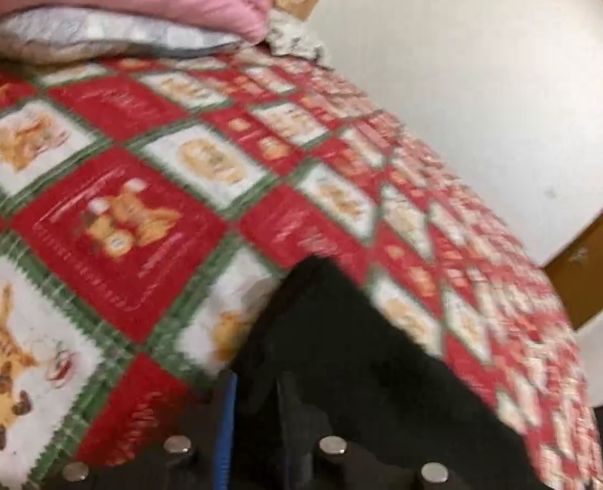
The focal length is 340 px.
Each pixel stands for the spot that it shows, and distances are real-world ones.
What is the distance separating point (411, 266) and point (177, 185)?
9.18 inches

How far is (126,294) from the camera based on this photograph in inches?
5.28

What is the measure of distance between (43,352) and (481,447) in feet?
0.88

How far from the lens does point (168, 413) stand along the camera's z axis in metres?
0.11

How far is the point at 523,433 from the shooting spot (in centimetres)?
27.8

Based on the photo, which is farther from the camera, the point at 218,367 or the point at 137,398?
the point at 218,367

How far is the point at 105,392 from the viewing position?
0.10m

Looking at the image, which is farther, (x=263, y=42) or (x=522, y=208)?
(x=522, y=208)

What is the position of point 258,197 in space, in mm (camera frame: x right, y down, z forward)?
(-30, -34, 234)

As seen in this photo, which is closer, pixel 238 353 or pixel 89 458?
pixel 89 458

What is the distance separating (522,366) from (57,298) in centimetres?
56.2

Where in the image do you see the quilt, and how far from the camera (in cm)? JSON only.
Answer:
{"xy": [74, 208], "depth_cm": 14.4}

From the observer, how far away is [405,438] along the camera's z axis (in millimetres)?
156

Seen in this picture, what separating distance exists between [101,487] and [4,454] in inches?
2.54

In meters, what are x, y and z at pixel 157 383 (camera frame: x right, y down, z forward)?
(-0.059, 0.056, 0.119)

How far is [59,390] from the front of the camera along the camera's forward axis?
0.10 meters

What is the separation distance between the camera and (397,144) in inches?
31.81

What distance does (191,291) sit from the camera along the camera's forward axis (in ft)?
0.51
